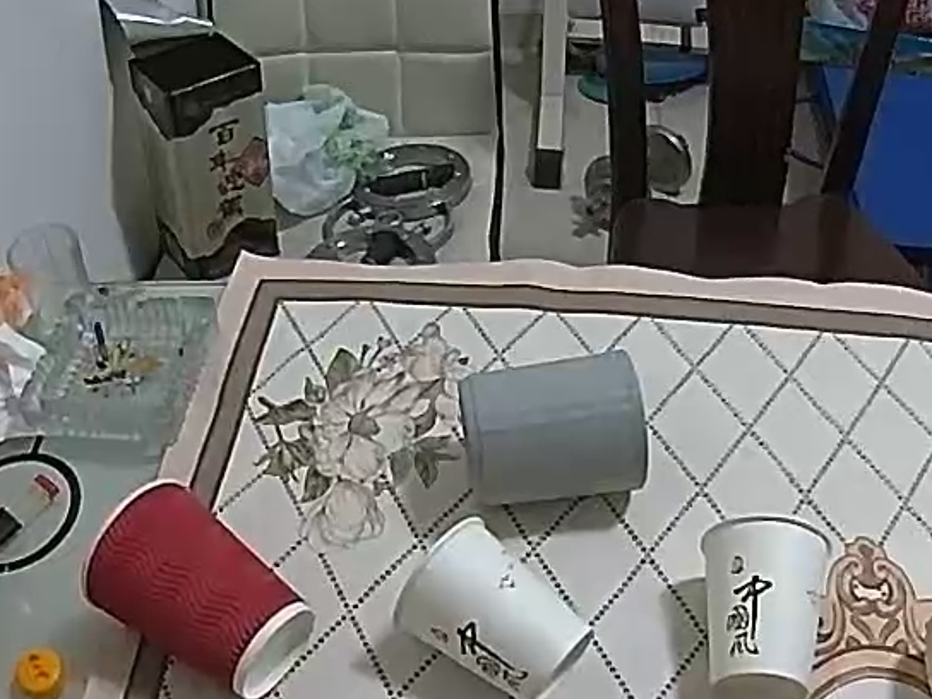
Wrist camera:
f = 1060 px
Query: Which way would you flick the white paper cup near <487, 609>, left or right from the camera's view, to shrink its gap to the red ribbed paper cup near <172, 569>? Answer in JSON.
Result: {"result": "left"}
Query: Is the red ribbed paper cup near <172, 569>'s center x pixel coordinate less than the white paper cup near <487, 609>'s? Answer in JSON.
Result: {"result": "yes"}
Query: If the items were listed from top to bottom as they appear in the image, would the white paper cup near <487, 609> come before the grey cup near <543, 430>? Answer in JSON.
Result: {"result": "no"}
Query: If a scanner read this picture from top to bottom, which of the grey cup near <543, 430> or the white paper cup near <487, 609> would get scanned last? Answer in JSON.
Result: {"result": "the white paper cup"}
